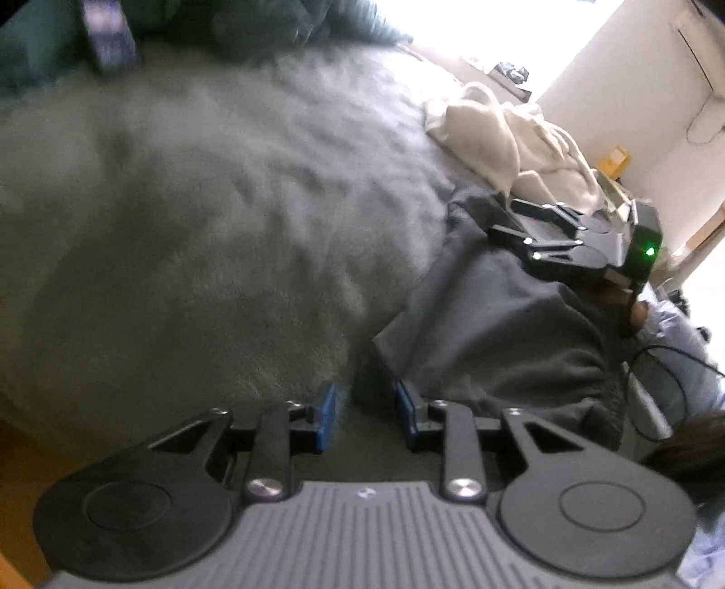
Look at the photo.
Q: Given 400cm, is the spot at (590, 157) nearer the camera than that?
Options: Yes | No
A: Yes
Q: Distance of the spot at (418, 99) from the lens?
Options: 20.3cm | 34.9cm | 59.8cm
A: 59.8cm
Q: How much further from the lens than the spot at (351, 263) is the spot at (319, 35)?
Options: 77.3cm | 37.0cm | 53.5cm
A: 37.0cm
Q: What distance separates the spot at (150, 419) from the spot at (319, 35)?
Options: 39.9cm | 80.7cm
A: 80.7cm
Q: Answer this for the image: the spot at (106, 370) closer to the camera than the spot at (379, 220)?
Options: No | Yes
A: Yes
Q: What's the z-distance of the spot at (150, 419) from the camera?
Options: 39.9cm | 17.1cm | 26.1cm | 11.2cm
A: 11.2cm
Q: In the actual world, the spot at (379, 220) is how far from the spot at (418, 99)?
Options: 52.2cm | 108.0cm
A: 52.2cm
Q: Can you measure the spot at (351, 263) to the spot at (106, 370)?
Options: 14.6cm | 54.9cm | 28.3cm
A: 14.6cm
